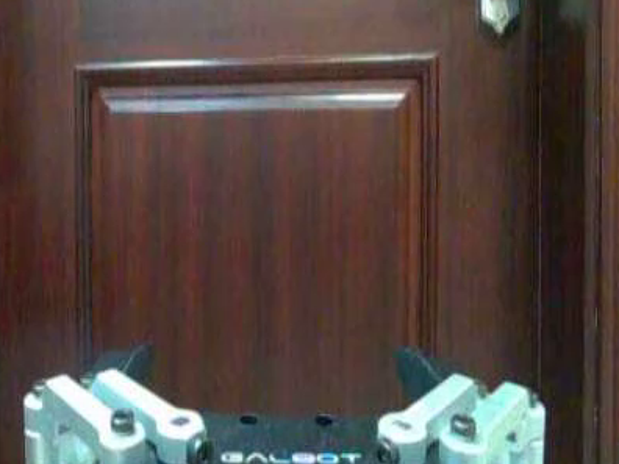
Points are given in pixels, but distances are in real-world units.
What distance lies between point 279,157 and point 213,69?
0.116 meters

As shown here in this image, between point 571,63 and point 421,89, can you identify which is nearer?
point 571,63

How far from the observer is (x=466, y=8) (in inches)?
24.18

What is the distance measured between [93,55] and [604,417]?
63.8cm

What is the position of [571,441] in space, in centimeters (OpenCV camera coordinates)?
(26.5, 15.9, 56.3)

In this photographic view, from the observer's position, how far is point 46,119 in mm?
610

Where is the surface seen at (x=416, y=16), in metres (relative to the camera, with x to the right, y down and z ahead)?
(0.127, -0.196, 0.615)

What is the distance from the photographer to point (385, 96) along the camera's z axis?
620 mm

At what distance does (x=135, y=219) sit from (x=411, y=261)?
13.60 inches

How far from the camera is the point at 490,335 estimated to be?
636 mm

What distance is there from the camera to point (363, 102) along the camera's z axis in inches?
24.42

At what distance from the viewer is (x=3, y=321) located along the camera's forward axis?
0.619 m

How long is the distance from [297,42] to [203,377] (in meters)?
0.335

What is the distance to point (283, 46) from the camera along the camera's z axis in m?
0.614

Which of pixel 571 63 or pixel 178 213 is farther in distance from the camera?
pixel 178 213

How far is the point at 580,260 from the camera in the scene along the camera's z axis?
1.780 ft

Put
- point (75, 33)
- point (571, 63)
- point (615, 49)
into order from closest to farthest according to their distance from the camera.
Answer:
point (615, 49)
point (571, 63)
point (75, 33)

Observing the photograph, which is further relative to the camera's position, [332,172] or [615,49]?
[332,172]

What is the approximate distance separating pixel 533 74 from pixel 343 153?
0.230 m

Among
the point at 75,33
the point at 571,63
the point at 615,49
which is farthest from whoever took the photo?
the point at 75,33

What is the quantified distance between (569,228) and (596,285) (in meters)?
0.051

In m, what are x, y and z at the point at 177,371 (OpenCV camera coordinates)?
(-0.168, 0.132, 0.635)

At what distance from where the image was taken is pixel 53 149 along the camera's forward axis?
2.009 feet
